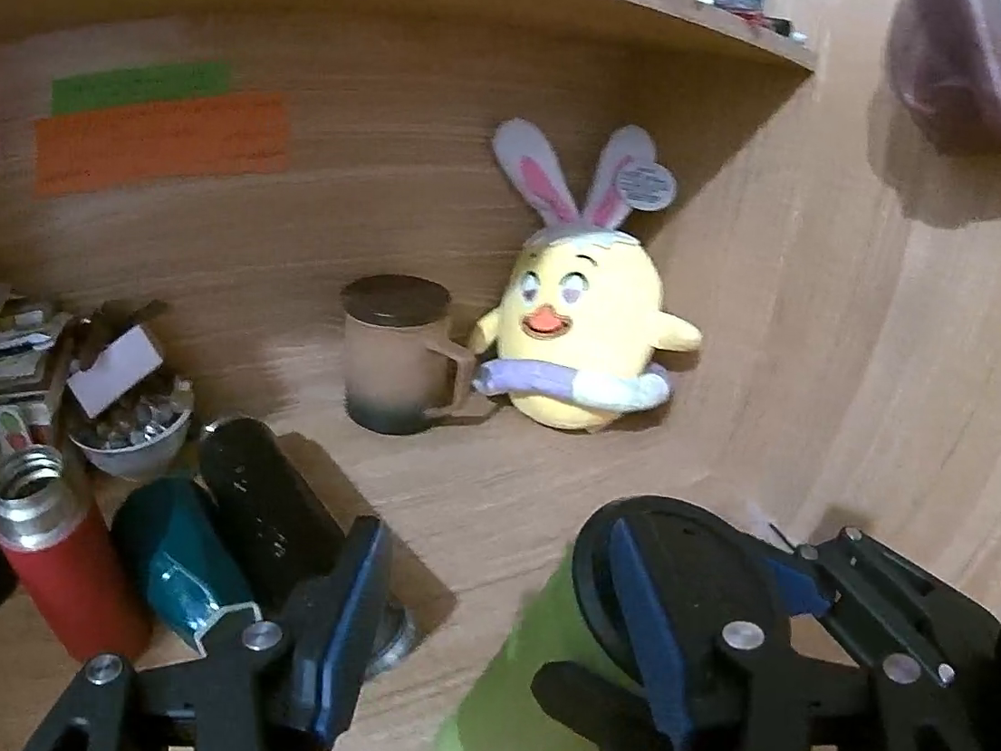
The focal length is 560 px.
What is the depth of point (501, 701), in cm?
15.4
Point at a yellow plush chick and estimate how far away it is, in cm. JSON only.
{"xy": [585, 348], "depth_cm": 44.6}
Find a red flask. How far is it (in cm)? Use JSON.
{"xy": [69, 565], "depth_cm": 19.3}
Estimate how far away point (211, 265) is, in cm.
40.1
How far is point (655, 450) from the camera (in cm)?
50.5
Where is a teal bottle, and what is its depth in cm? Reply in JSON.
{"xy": [187, 556], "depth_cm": 25.3}
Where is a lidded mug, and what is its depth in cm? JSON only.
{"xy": [399, 370], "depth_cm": 43.8}
